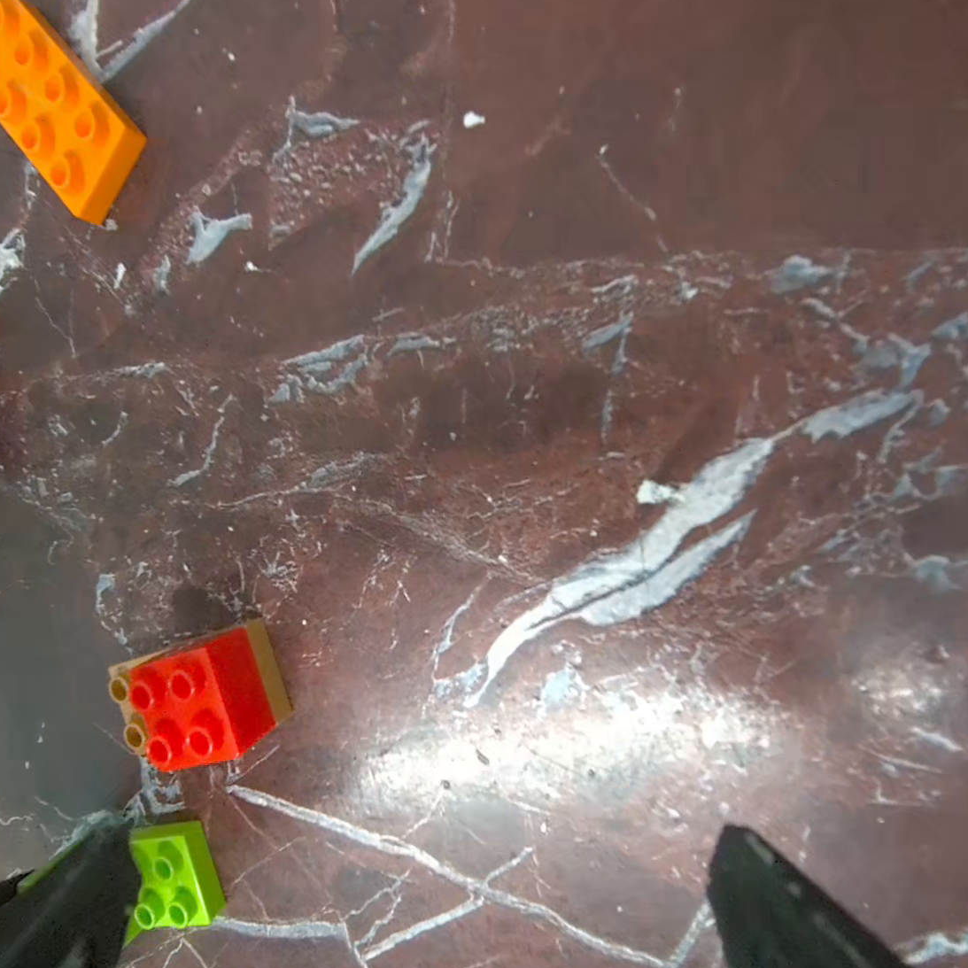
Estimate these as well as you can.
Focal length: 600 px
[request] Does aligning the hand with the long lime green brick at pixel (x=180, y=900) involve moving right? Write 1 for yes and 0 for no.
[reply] 0
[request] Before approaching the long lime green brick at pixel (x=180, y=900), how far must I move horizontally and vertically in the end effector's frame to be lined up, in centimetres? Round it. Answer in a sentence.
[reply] To line the gripper up with the long lime green brick at pixel (x=180, y=900) in its own frame, it should move 9 cm left and 12 cm down.
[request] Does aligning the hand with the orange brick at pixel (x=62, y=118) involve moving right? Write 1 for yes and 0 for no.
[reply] 0
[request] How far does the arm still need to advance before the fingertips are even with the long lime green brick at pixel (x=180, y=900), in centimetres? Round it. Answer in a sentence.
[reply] Ignoring sideways offset, the long lime green brick at pixel (x=180, y=900) is ahead of the fingertips along the gripper's axis by 7 cm.
